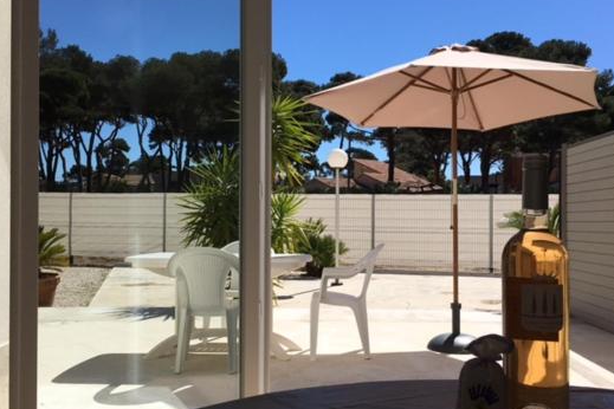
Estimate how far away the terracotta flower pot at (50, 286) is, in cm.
222.9
